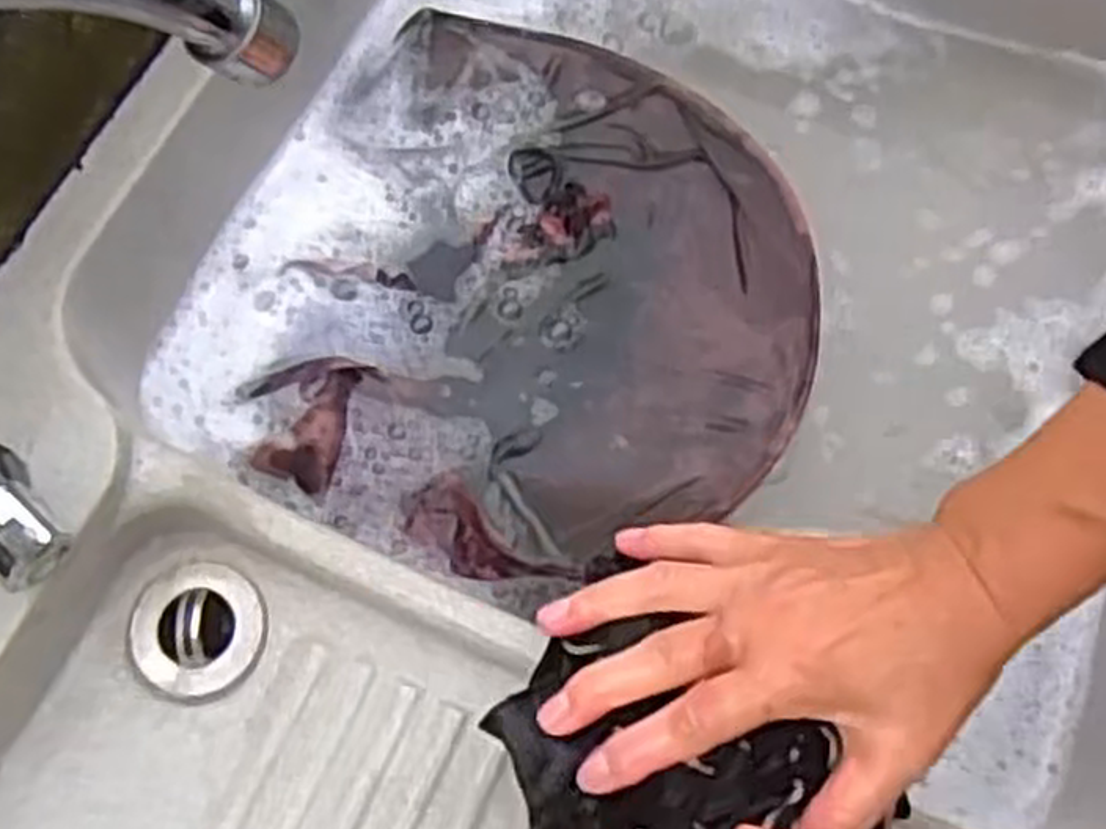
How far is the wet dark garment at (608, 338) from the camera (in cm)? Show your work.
Edges: (667, 74), (445, 568)
Real span ≈ 30.1 cm
Span in pixels = sqrt((667 - 445)^2 + (568 - 74)^2) = 542 px
Focal length ≈ 1190 px
Depth = focal length * real span / span in pixels = 1190 * 30.1 / 542 = 66.1 cm
